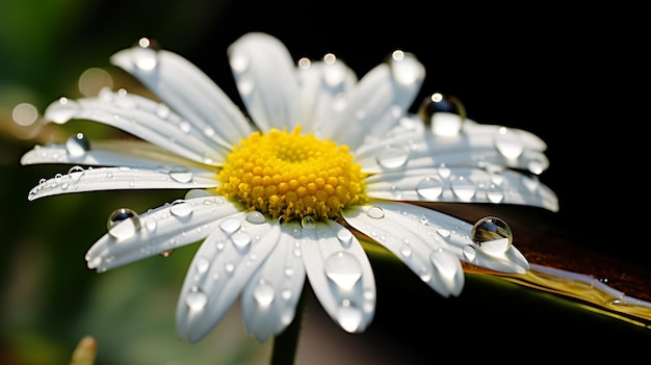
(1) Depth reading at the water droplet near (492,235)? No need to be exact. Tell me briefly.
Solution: The depth is 9 centimetres.
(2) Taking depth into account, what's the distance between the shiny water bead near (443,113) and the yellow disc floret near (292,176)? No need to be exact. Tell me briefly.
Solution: roughly 2 centimetres
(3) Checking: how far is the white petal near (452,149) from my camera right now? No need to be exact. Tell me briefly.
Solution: Roughly 10 centimetres from the viewpoint.
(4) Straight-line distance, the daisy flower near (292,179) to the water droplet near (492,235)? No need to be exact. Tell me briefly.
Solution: Straight line: 2 centimetres.
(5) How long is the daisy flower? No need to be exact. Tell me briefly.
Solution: Best guess, 5 centimetres.
